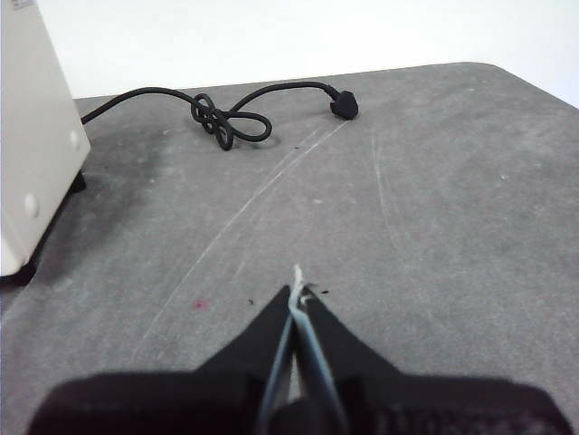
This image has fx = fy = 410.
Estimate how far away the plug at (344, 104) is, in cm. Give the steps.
Physical span ≈ 3.4 cm
Edges: (336, 96), (355, 115)
Apparent span = √((355 - 336)² + (115 - 96)²) = 27 px
Depth = focal length × physical span / apparent span = 410 × 3.4 / 27 = 51.6 cm
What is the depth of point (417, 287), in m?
0.284
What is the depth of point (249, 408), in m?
0.060
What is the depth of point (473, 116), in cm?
52.2
